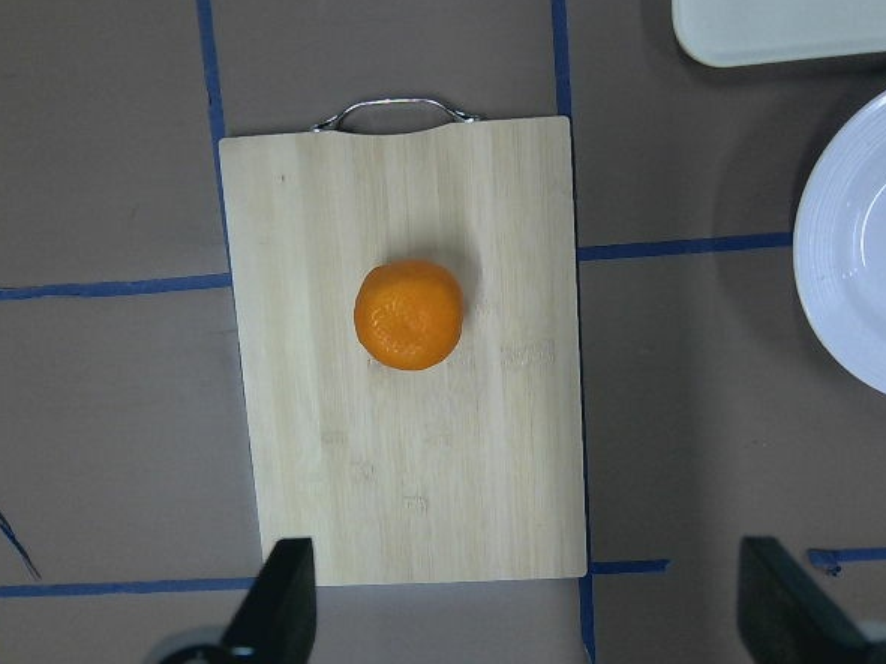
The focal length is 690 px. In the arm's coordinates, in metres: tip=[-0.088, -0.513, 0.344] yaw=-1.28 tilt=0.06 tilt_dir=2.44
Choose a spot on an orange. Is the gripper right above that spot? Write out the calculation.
Orange: pixel (410, 314)
Going straight down, the gripper lands at: (509, 323)
Gap right in the picture ≈ -0.062 m
Gap up in the picture ≈ 0.016 m
Picture right, in the arm's axes = (cos(yaw), sin(yaw)) = (cos(-1.28), sin(-1.28)) = (0.287, -0.958)
Picture up, in the arm's axes = (-sin(yaw), cos(yaw)) = (0.958, 0.287)
Move = gap right × picture right + gap up × picture up = -0.062 × (0.287, -0.958) + 0.016 × (0.958, 0.287) = (-0.002, 0.064) m
Goal = tip + move = (-0.088, -0.513) + (-0.002, 0.064) = (-0.090, -0.449) m
Distance to move = √((-0.002)² + 0.064²) = 0.064 m
Lined up (within 0.02 m)? 0.064 ≥ 0.02, so no
